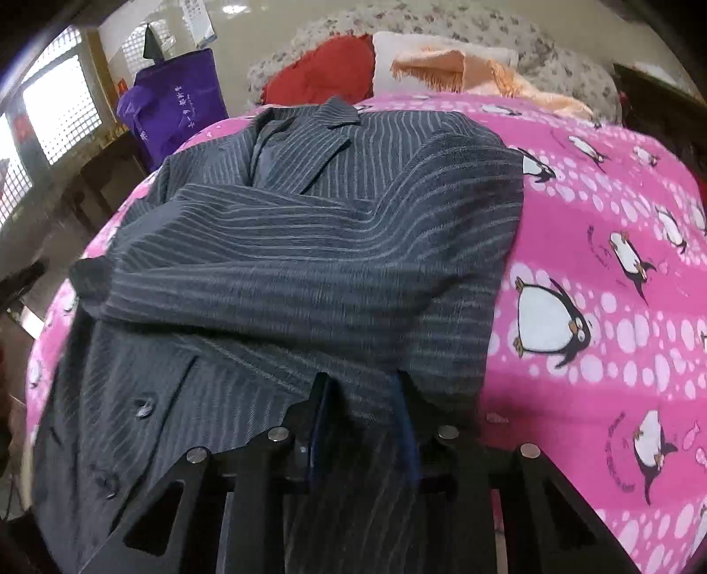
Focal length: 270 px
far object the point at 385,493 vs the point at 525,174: point at 525,174
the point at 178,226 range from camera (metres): 0.169
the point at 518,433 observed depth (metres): 0.105
